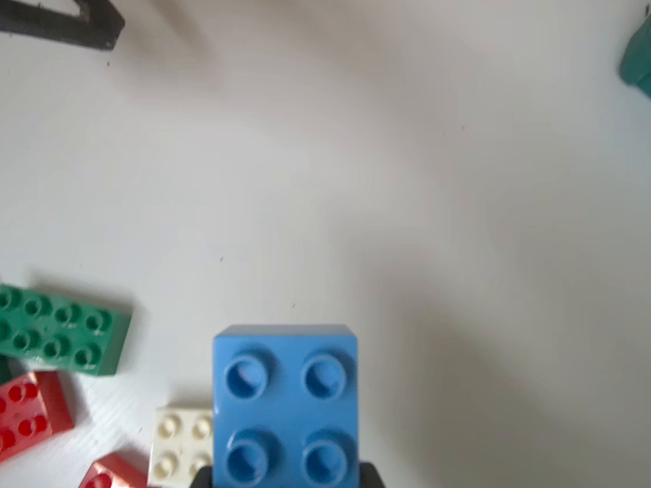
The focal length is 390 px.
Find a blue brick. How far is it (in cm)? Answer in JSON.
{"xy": [284, 369], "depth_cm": 8.3}
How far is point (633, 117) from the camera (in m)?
0.238
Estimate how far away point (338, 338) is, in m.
0.084
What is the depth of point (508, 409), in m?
0.202
